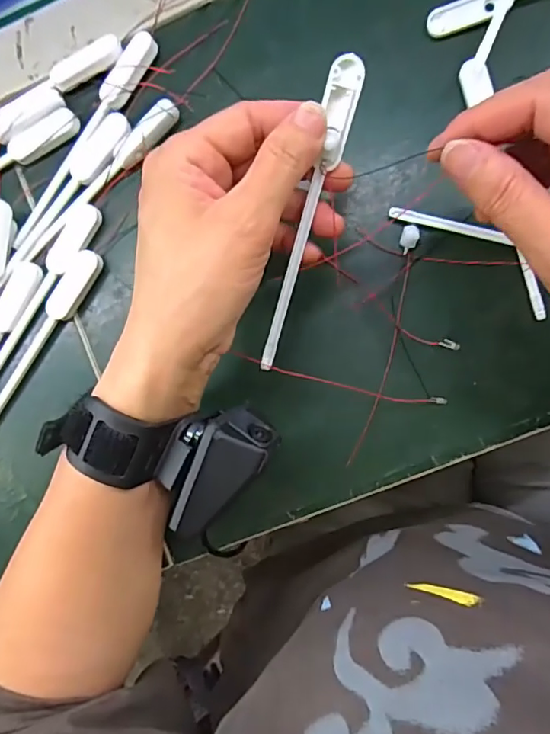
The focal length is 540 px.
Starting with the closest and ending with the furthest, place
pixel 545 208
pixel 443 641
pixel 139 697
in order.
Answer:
pixel 545 208, pixel 443 641, pixel 139 697

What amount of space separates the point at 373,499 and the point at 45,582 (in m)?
0.282

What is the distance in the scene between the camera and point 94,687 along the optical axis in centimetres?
26.4

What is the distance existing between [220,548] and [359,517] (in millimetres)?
160

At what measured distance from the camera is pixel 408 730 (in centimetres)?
20.4

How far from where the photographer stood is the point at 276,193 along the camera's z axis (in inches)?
8.47

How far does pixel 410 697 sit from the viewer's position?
0.217 meters

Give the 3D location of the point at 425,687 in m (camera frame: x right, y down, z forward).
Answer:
(0.062, 0.133, 0.221)

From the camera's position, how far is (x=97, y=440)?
0.748 feet

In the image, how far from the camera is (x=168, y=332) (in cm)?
21.5

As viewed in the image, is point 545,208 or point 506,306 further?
point 506,306

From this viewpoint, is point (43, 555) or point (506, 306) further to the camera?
point (506, 306)

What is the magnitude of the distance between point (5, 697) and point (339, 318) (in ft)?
0.843

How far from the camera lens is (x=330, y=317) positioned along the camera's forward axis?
314mm

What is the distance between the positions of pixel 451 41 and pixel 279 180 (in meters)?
0.165

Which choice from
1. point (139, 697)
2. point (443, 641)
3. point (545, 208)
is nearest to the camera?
point (545, 208)

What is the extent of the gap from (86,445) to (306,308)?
0.486 feet

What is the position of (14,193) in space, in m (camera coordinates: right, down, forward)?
(-0.158, -0.105, 0.326)

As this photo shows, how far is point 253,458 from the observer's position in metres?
0.233

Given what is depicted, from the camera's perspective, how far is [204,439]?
235mm

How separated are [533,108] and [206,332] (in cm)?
14.8

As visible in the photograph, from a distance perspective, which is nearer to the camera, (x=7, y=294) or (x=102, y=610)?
(x=102, y=610)

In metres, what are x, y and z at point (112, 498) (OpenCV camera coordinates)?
(-0.074, 0.060, 0.244)
